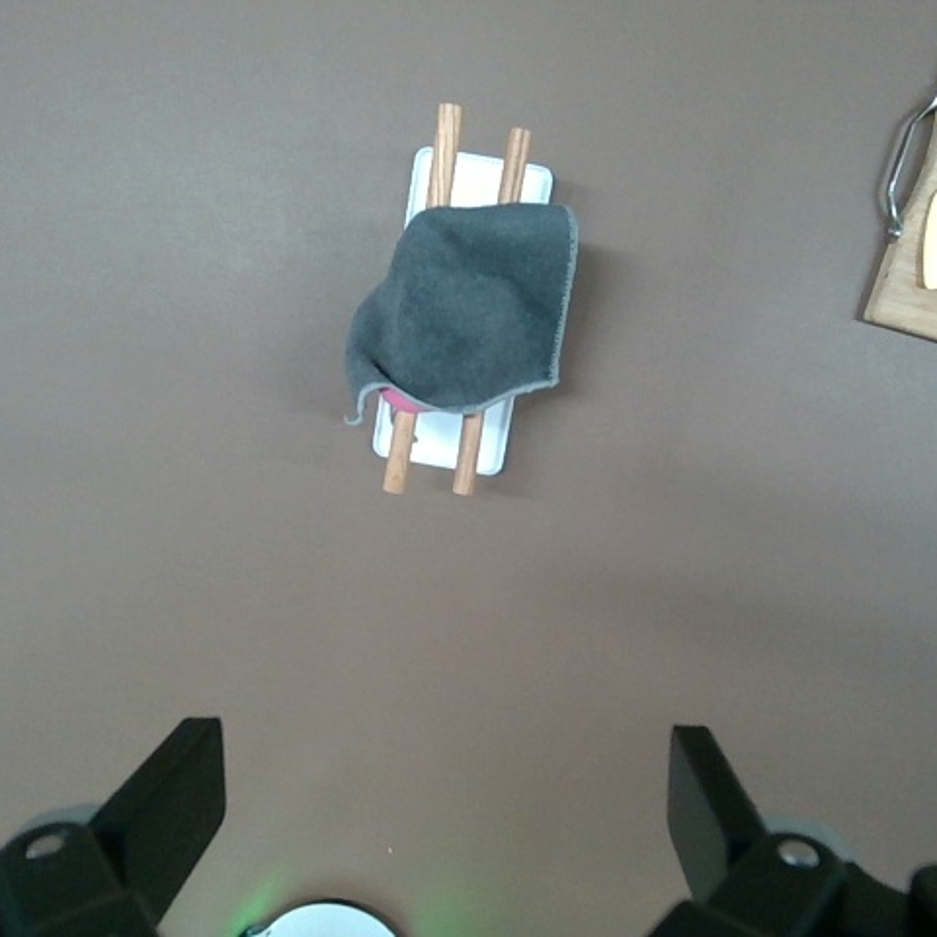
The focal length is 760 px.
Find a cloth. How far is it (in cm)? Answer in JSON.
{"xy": [461, 326], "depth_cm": 47.8}
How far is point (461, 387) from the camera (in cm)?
48.9
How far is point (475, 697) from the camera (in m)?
0.656
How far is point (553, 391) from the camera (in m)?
0.609
